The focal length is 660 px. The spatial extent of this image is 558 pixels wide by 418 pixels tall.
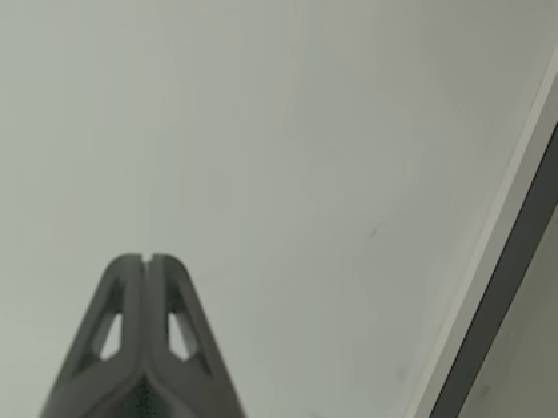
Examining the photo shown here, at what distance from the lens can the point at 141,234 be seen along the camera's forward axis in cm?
68.9

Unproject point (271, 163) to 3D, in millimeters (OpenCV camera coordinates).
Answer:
(-10, -47, 685)

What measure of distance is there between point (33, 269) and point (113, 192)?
13.0 cm

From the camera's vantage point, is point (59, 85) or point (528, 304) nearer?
point (59, 85)

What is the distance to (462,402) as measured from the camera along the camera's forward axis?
905 mm

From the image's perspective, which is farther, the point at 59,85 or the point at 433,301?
the point at 433,301

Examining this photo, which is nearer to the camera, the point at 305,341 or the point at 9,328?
the point at 9,328

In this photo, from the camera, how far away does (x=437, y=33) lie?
0.661 metres

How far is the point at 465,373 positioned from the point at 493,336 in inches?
2.46

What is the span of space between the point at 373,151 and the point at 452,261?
0.593 ft

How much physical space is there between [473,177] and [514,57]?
0.129 m

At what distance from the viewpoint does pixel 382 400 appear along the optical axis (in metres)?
0.881

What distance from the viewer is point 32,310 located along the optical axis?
27.78 inches

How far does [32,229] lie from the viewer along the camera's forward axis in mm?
658

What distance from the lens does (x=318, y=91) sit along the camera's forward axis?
25.98 inches

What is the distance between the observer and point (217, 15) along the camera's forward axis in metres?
0.601

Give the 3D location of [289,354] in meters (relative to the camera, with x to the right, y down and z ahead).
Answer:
(0.012, 0.179, 0.813)

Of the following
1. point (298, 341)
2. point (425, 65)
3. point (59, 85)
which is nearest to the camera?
point (59, 85)

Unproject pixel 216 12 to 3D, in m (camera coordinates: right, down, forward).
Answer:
(-0.058, -0.179, 0.600)

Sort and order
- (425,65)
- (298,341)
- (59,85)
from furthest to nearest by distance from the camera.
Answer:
1. (298,341)
2. (425,65)
3. (59,85)

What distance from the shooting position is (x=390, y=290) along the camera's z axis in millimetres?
798

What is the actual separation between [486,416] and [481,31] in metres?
0.477

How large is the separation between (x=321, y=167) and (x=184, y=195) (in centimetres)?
14.5
